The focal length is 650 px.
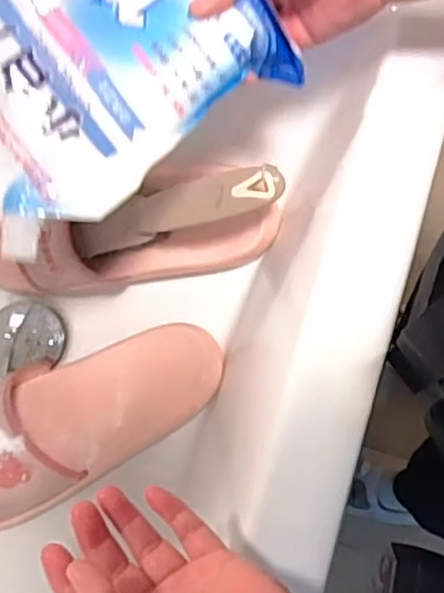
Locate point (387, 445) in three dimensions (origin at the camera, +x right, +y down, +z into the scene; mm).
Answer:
(313, 279, 1196)

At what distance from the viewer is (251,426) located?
1.777ft

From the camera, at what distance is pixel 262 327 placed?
56.0 cm

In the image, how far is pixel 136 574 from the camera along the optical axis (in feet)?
1.22

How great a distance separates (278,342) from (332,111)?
7.69 inches

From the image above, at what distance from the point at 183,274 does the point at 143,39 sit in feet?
0.76

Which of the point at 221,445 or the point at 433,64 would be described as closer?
the point at 433,64

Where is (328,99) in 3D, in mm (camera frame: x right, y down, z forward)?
(83, -152, 486)

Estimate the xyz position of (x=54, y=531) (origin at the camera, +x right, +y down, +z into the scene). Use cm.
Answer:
(-12.6, 18.3, 55.1)

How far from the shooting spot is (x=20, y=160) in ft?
1.28

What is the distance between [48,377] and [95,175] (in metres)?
0.23

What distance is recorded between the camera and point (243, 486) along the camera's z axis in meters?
0.52

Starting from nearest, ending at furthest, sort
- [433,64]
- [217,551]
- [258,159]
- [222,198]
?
[217,551], [433,64], [222,198], [258,159]

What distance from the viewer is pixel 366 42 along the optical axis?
0.46m

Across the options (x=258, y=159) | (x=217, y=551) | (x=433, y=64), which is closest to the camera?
(x=217, y=551)

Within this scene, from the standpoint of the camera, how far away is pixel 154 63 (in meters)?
0.38

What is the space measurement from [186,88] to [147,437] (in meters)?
0.30

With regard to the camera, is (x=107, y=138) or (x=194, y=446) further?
(x=194, y=446)

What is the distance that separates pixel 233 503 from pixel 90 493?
11.4cm

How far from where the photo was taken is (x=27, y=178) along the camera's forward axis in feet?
1.28

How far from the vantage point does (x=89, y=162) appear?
15.54 inches

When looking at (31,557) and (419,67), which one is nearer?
(419,67)
